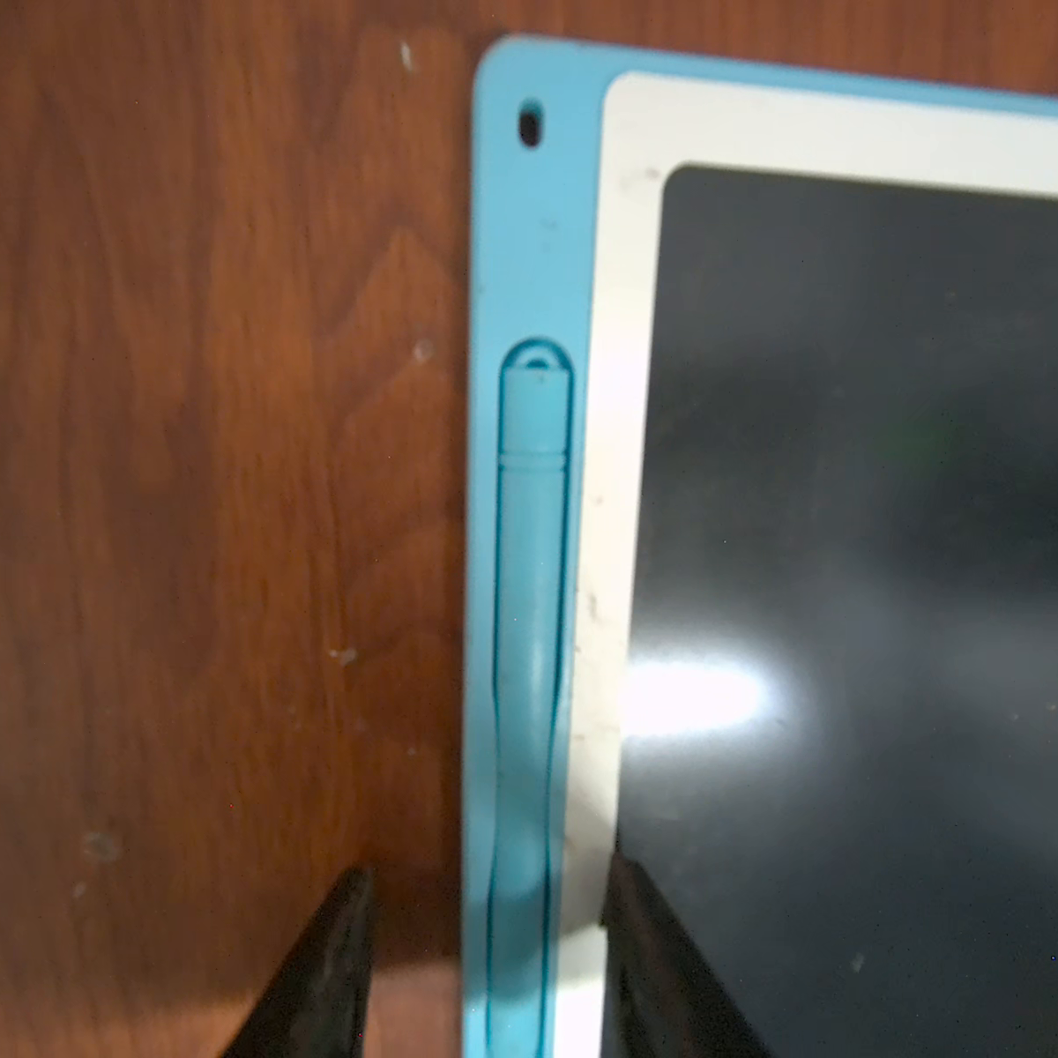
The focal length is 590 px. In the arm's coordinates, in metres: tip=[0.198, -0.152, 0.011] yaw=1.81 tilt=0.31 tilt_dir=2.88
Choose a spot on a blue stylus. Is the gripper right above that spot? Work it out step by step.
Blue stylus: at (530, 551)
Spot straight below the gripper: (494, 881)
Gap right in the image ≈ 0.005 m
Gap up in the image ≈ 0.050 m
Image right, in the arm's axes = (cos(yaw), sin(yaw)) = (cos(1.81), sin(1.81)) = (-0.237, 0.972)
Image up, in the arm's axes = (-sin(yaw), cos(yaw)) = (-0.972, -0.237)
Move = gap right · image right + gap up · image up = 0.005 · (-0.237, 0.972) + 0.050 · (-0.972, -0.237) = (-0.050, -0.007) m
Target = tip + move = (0.198, -0.152) + (-0.050, -0.007) = (0.148, -0.159) m
Distance to move = √((-0.050)² + (-0.007)²) = 0.050 m
Lined up (within 0.02 m)? 0.050 ≥ 0.02, so no
